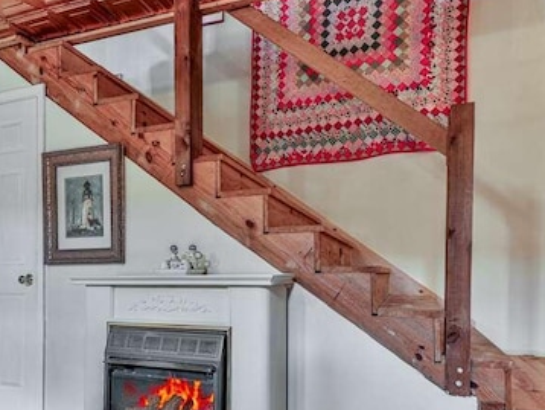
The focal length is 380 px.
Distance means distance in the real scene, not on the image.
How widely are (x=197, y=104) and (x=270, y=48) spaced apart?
0.94m

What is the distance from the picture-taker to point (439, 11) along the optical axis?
2422 mm

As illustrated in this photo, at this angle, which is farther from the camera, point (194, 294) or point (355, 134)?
point (355, 134)

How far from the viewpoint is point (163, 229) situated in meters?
2.30

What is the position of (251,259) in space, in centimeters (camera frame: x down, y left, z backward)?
(29, 8, -200)

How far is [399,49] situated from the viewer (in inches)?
98.6

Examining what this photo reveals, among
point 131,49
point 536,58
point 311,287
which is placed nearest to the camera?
point 311,287

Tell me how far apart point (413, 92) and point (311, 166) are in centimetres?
84

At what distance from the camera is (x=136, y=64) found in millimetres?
3368

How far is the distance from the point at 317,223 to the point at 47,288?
70.6 inches

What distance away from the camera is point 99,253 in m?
2.52

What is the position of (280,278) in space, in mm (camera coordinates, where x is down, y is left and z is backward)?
(354, -59, -1799)

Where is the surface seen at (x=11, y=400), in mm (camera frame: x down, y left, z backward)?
(1308, 1670, -2759)

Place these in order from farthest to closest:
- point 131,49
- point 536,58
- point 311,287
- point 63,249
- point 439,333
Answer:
1. point 131,49
2. point 63,249
3. point 536,58
4. point 311,287
5. point 439,333

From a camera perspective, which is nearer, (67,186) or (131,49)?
(67,186)

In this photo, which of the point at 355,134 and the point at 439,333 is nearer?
the point at 439,333

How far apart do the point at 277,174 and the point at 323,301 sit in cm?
124

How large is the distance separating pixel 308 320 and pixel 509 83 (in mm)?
1899

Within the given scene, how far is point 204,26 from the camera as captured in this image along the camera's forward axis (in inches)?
127

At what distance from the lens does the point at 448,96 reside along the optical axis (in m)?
2.34

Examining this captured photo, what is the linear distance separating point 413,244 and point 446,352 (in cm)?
103

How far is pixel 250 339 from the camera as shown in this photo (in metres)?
1.76

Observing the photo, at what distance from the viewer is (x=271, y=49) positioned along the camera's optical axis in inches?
116
